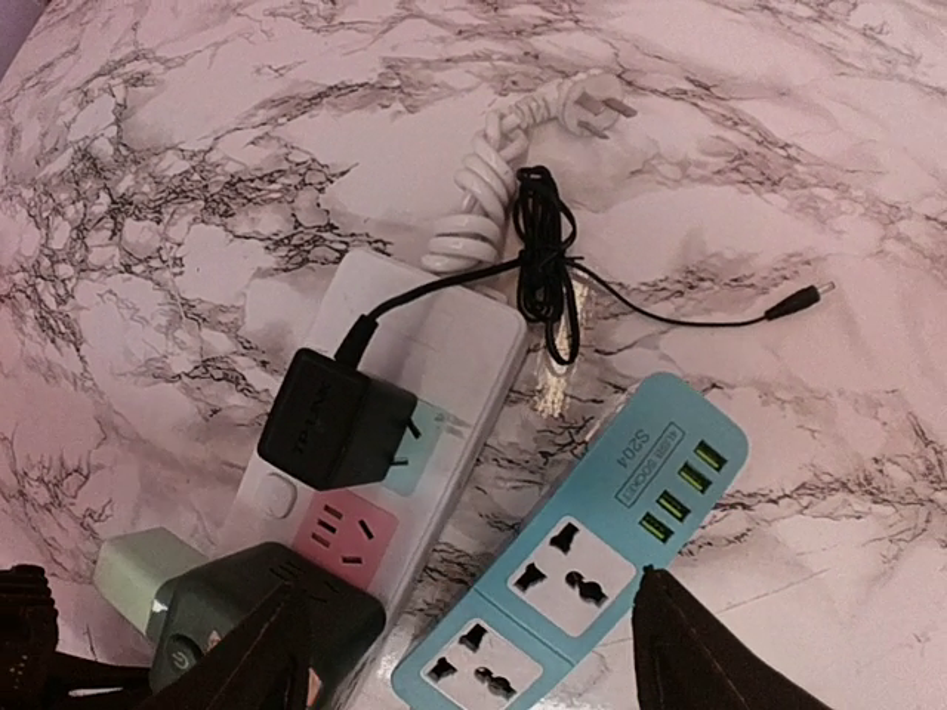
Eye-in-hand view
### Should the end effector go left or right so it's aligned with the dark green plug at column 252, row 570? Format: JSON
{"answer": "left"}

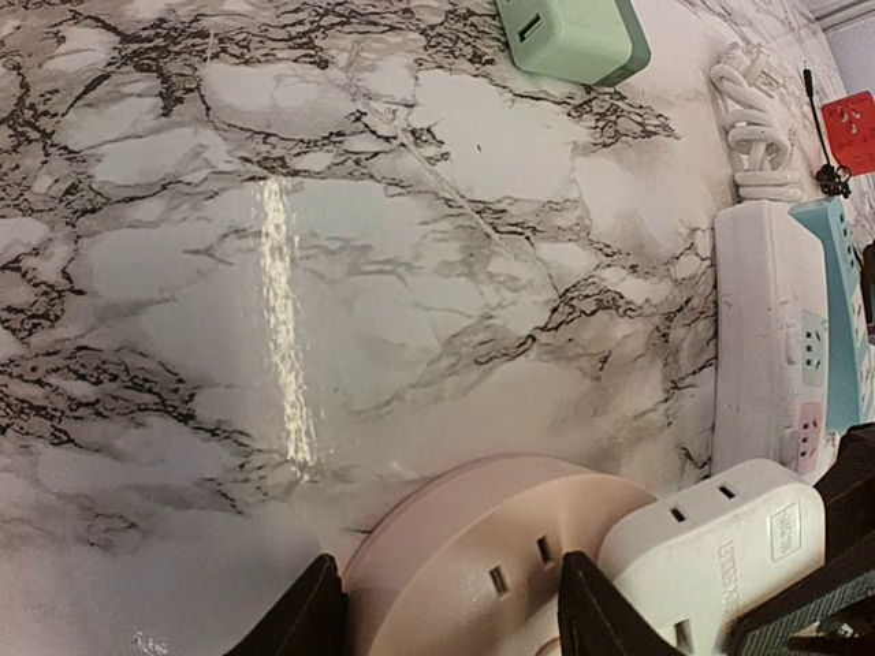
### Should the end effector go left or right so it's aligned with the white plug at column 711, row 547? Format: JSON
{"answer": "right"}

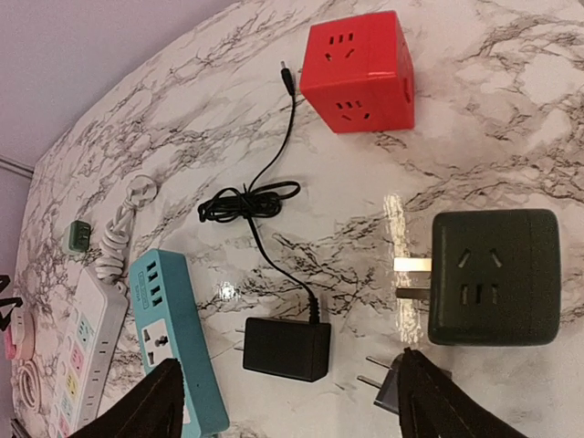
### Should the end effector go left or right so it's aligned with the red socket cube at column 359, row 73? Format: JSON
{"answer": "right"}

